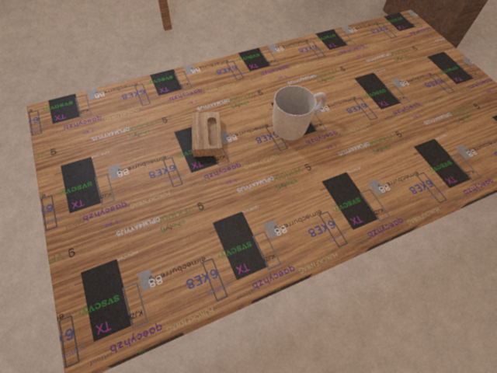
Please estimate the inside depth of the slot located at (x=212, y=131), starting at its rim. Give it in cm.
1.0
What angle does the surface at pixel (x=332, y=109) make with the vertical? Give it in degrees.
90
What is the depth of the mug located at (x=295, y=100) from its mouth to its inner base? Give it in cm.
6.7
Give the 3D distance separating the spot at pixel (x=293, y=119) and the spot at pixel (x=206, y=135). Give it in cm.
15.9
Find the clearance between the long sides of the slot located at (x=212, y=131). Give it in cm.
1.7
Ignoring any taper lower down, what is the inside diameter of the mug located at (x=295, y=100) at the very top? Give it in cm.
7.2
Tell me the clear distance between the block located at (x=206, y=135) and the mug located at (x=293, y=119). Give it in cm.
9.9
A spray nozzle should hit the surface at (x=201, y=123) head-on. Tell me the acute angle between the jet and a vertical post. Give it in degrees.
0
